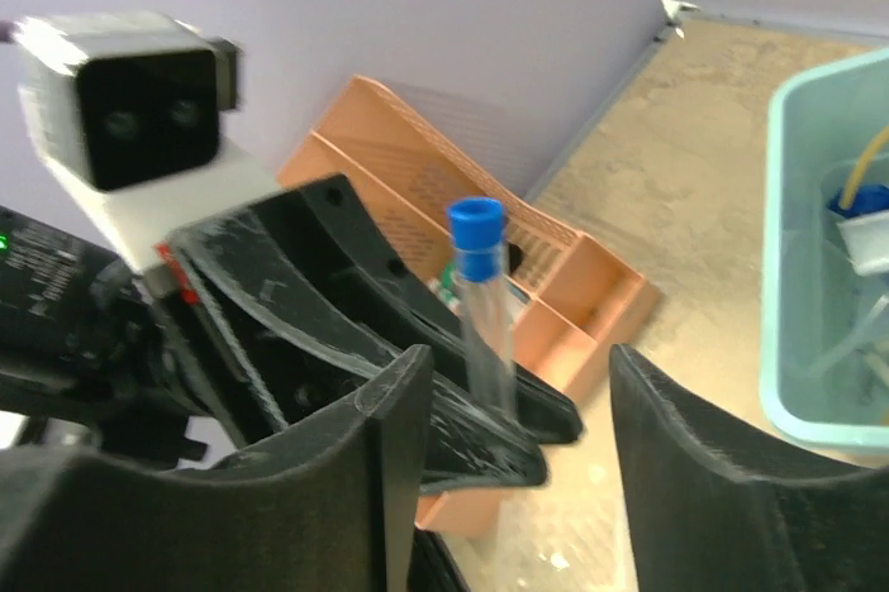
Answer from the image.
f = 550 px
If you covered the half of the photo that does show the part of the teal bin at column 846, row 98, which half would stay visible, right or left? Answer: left
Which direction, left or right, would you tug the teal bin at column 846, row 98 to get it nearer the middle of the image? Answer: left
